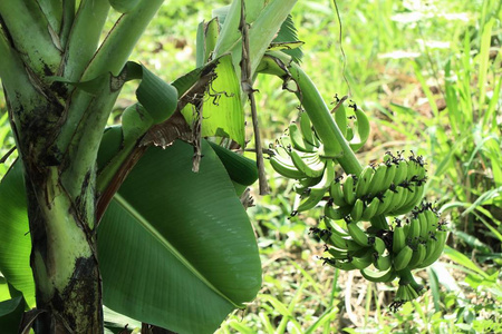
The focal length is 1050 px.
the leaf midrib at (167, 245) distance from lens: 265 cm
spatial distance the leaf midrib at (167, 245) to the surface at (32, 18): 67 cm
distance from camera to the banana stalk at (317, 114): 267 cm
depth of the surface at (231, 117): 257 cm
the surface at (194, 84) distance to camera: 246 cm
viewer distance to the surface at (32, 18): 236 cm
